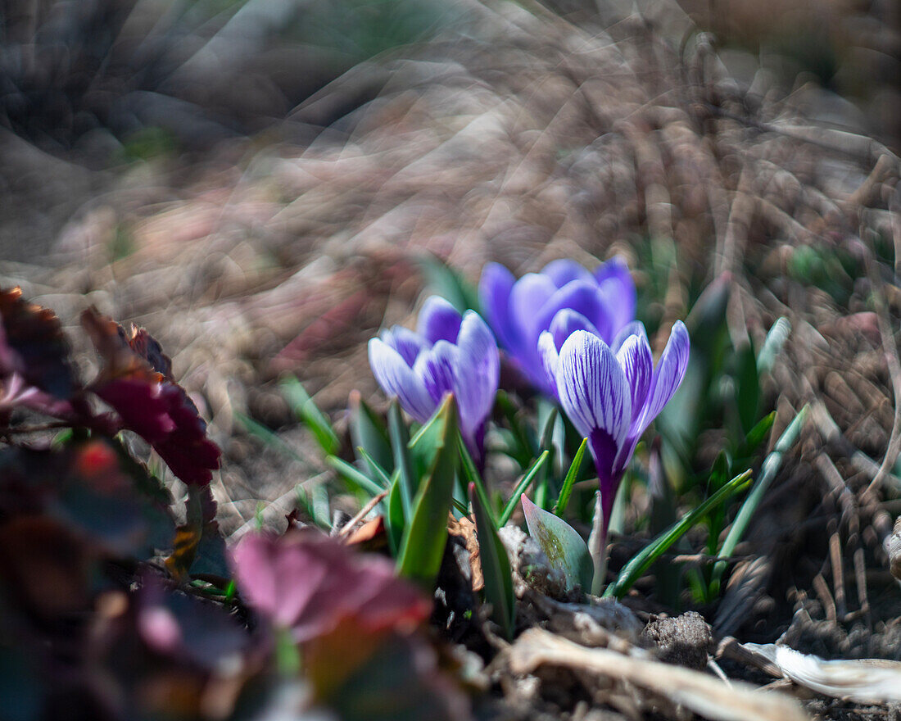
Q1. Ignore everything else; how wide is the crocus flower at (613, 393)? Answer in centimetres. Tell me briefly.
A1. Looks like 3.1 cm.

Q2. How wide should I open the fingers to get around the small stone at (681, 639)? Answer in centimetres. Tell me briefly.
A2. The small stone at (681, 639): about 1.4 cm.

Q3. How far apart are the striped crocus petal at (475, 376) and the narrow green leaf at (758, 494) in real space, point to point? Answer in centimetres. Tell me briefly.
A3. It comes to 9.1 cm.

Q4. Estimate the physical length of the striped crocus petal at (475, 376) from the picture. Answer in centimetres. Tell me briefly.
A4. I make the striped crocus petal at (475, 376) about 3.8 cm.

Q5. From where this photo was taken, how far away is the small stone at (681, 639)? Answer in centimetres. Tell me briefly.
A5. It's about 24.6 cm away.

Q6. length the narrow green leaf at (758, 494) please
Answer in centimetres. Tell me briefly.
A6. Probably 6.1 cm.

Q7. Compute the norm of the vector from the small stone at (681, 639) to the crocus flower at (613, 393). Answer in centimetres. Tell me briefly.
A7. Approximately 6.4 cm.

